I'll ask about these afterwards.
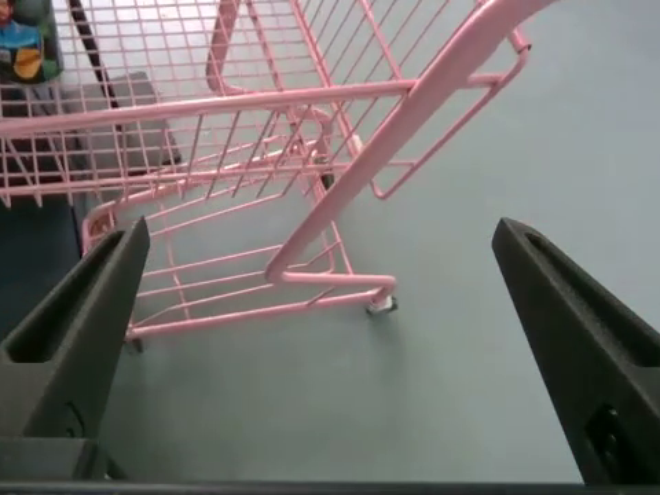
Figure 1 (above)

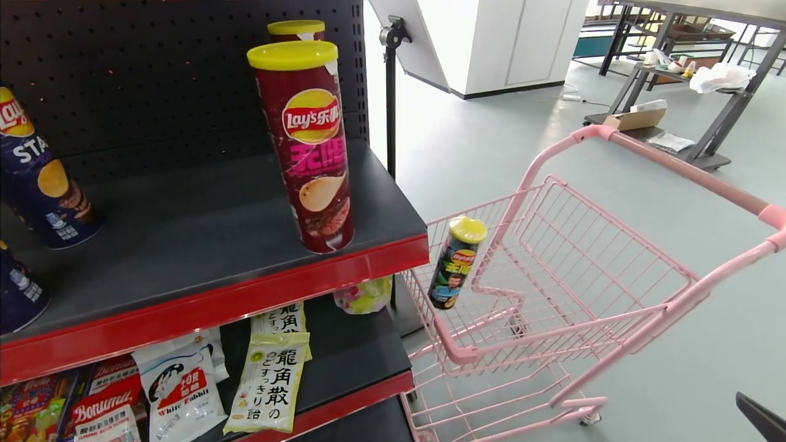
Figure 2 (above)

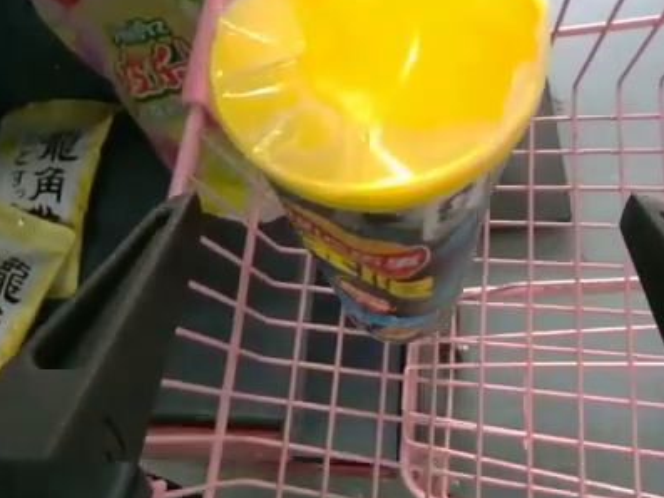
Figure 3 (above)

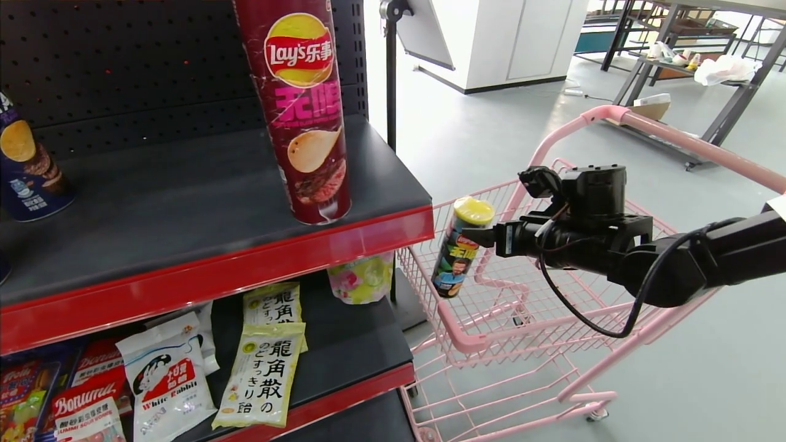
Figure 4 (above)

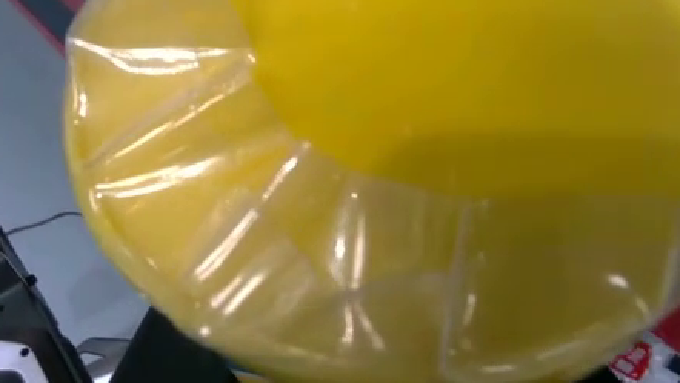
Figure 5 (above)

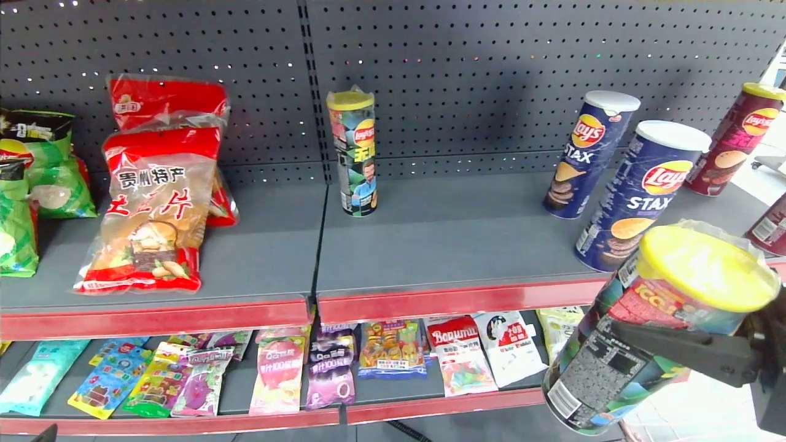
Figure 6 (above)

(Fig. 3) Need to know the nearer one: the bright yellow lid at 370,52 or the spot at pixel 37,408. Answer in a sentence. The nearer to the camera, of the bright yellow lid at 370,52 and the spot at pixel 37,408, is the spot at pixel 37,408.
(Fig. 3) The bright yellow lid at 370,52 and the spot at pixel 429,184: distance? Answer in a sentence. A straight line from the bright yellow lid at 370,52 to the spot at pixel 429,184 would be 2.6 cm long.
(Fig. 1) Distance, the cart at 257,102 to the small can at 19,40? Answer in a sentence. distance from the cart at 257,102 to the small can at 19,40 is roughly 25.8 cm
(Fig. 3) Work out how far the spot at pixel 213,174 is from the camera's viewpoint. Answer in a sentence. The estimated depth of the spot at pixel 213,174 from the camera is 40.7 cm.
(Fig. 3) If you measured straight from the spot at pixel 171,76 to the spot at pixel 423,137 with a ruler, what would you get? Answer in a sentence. The distance of the spot at pixel 171,76 from the spot at pixel 423,137 is about 29.7 cm.
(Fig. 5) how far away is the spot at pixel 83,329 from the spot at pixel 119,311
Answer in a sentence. As the crow flies, the spot at pixel 119,311 to the spot at pixel 83,329 is 9.8 cm.
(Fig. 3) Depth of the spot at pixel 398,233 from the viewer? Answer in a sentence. The spot at pixel 398,233 sits 11.7 cm from the camera.
